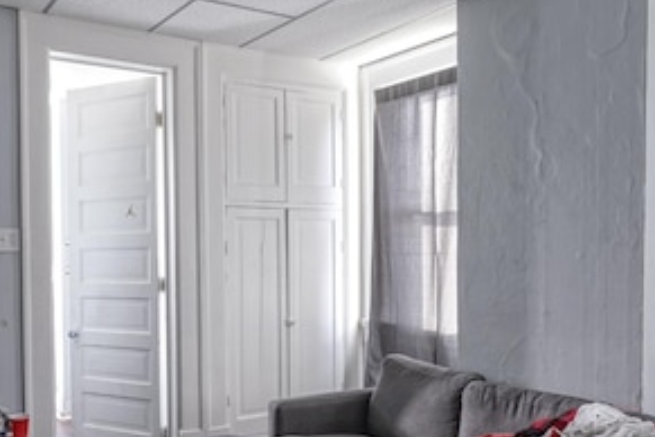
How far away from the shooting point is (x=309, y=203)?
14.8 ft

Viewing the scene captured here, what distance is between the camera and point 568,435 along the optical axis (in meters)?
2.39

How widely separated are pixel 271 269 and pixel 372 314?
75 cm

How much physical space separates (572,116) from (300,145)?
1874mm

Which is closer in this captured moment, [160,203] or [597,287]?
[597,287]

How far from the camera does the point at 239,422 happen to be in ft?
13.3

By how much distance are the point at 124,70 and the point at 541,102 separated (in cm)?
240

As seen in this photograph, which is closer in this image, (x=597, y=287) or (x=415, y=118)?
(x=597, y=287)

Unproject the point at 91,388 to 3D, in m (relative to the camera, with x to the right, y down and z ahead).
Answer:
(-1.59, 1.14, 3.95)

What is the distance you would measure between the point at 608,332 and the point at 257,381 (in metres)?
2.15

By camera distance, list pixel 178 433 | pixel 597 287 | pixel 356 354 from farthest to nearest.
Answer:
pixel 356 354 > pixel 178 433 > pixel 597 287

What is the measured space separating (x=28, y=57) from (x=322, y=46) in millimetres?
1852

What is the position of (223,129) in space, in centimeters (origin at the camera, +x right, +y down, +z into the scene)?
(-69, -57, 409)

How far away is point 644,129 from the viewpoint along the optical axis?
2847 mm

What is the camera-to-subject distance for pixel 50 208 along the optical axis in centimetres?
332

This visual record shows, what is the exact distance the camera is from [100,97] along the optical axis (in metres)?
4.05

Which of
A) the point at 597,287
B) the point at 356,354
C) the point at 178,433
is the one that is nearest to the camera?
the point at 597,287

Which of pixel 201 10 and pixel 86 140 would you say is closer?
pixel 201 10

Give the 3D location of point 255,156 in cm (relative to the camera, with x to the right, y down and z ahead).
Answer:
(-51, -40, 425)

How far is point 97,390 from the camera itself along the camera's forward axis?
3933 millimetres

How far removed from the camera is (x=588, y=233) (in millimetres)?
3011

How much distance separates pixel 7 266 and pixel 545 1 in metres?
2.92

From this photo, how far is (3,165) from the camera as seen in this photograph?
3.17 m
